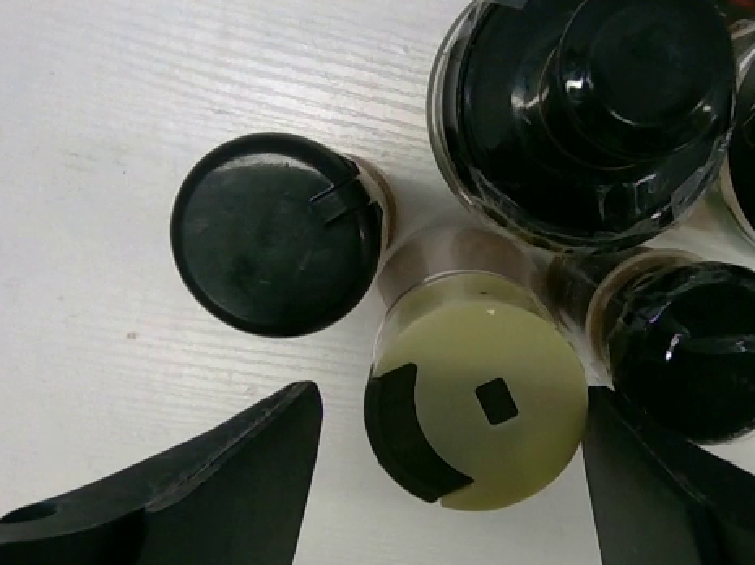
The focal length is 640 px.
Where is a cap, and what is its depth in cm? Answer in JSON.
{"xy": [276, 224], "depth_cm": 12.1}
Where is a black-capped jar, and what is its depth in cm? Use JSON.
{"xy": [580, 112], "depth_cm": 9.2}
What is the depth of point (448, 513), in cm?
25.1
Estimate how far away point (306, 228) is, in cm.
12.2
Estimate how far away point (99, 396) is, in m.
0.23
